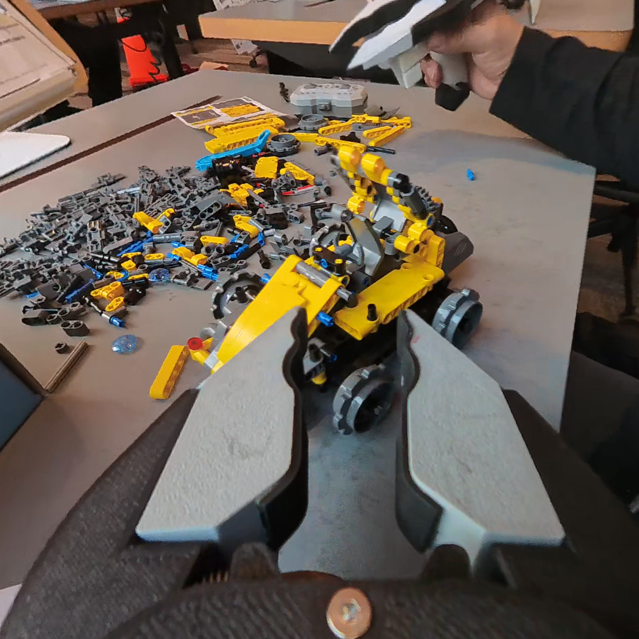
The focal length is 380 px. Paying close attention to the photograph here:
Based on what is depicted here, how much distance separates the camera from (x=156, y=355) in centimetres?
25.4

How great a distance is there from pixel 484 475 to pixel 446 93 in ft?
1.597

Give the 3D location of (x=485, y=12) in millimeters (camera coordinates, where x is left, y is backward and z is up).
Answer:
(-161, -374, 289)

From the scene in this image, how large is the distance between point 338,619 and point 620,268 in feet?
5.475

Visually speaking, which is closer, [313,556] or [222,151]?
[313,556]

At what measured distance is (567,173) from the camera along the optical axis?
395mm

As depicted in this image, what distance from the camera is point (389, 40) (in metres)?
0.366

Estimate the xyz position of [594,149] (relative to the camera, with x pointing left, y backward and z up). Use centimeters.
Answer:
(-28.8, -38.4, 17.3)

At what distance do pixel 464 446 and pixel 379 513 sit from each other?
0.110 meters

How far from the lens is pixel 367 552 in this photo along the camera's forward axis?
153 millimetres

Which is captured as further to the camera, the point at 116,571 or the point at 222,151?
the point at 222,151

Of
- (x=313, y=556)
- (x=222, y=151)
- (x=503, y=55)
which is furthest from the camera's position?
(x=222, y=151)

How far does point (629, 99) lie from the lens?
34.9 centimetres

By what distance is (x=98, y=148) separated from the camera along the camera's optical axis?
0.550m

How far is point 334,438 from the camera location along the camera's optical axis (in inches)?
7.66

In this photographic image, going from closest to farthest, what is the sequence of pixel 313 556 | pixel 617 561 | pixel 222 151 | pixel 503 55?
pixel 617 561
pixel 313 556
pixel 503 55
pixel 222 151

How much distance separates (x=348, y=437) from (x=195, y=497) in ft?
0.446

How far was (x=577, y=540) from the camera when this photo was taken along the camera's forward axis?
2.19 inches

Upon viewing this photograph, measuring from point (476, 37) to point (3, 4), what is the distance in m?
0.545

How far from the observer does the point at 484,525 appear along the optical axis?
5.9 cm

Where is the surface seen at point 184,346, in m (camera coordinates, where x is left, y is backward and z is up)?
(0.084, -0.249, -0.020)

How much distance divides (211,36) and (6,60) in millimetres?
461

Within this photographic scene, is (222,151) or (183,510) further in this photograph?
(222,151)
